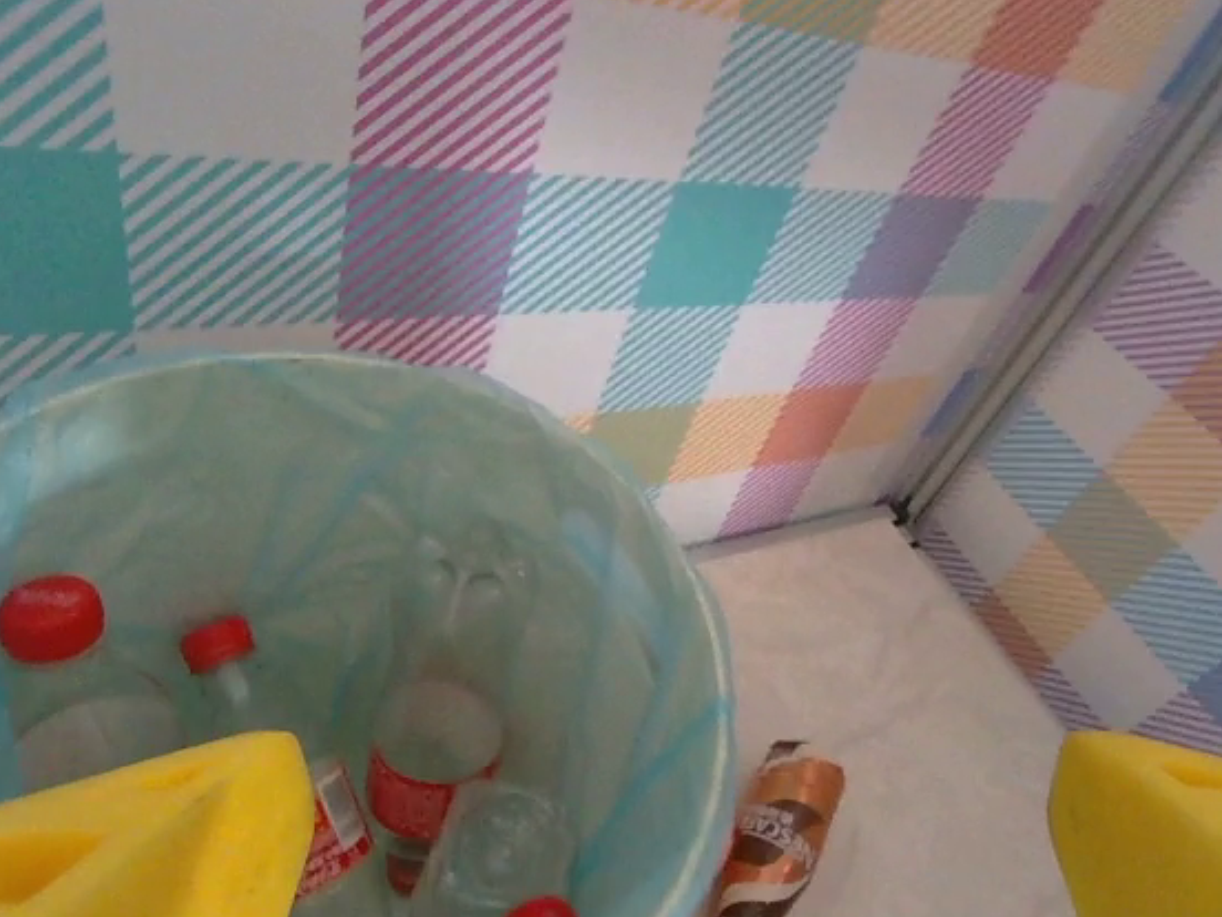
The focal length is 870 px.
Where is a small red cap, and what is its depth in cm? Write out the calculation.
Position in the image: (49, 614)
Endpoints: (41, 576), (58, 661)
Apparent size = √((58 - 41)² + (661 - 576)²) = 87 px
True size ≈ 3.0 cm
Distance = focal length × true size / apparent size = 870 × 3.0 / 87 = 30.0 cm
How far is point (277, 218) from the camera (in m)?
0.382
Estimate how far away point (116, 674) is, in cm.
33.7
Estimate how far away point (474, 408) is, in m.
0.366
